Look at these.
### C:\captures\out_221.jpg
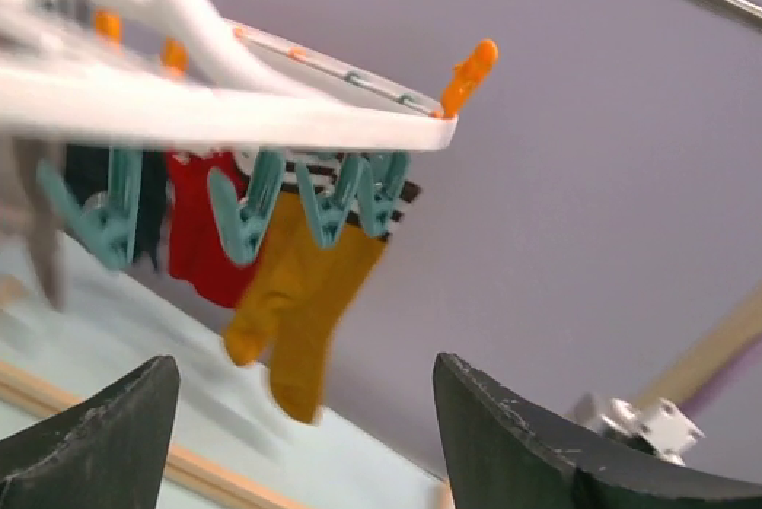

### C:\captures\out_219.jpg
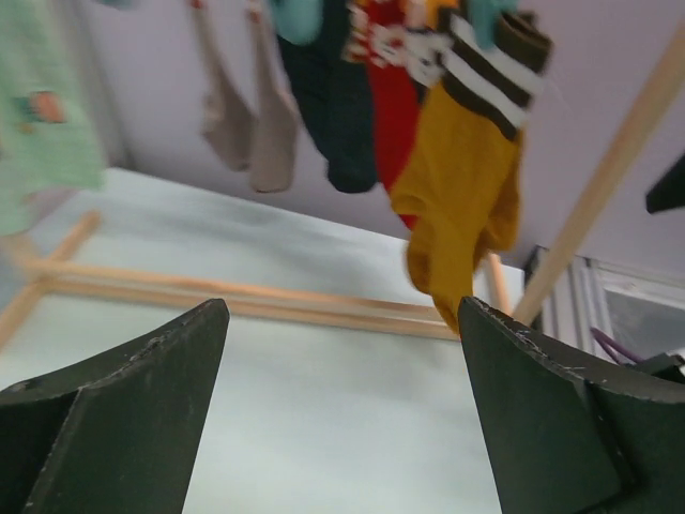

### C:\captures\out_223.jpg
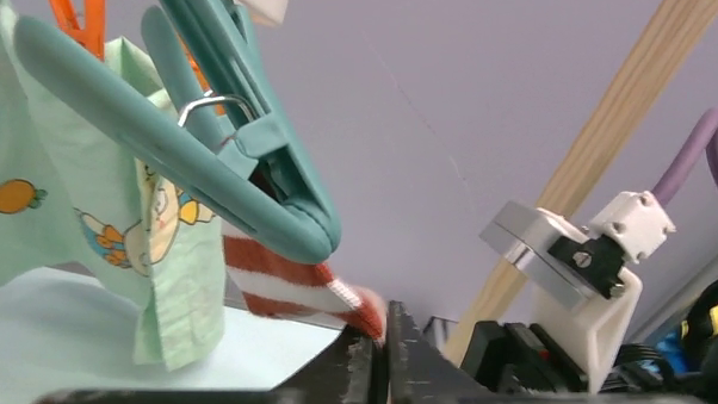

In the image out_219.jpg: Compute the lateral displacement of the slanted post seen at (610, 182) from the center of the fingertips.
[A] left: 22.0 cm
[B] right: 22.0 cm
B
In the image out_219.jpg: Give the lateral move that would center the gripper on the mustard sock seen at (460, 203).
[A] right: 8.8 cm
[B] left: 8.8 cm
A
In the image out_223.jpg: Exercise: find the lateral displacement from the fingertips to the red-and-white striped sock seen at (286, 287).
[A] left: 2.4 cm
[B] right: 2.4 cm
A
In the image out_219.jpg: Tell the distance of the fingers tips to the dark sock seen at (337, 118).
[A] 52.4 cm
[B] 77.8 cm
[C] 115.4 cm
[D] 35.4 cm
D
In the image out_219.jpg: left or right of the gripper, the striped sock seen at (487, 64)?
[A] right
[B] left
A
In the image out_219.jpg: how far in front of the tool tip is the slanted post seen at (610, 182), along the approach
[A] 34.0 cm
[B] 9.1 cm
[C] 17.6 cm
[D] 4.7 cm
C
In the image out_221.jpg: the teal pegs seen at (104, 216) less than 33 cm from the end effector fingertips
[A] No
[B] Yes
B
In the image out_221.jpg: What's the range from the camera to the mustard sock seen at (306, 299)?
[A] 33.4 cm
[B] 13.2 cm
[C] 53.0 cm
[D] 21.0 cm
C
